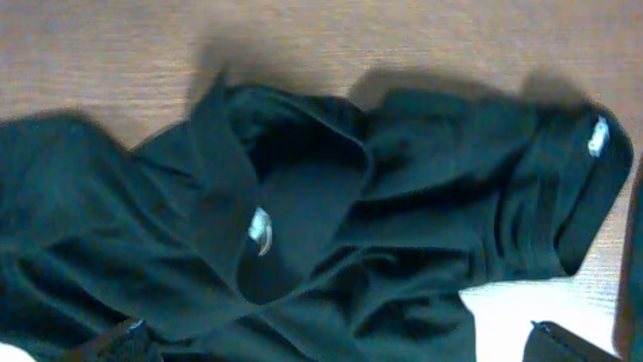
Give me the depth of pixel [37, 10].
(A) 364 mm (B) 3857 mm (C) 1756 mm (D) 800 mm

A

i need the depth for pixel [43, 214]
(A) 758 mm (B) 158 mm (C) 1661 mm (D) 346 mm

D

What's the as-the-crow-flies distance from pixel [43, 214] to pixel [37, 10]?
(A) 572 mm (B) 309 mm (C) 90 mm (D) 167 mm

D

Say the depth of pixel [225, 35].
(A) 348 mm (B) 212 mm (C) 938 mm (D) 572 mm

A

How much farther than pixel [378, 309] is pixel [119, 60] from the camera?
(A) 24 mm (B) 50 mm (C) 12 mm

B

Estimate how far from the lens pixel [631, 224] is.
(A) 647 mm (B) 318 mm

B

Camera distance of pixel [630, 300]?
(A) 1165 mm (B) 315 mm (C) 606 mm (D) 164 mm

B

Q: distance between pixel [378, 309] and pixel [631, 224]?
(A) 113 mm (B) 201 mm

B

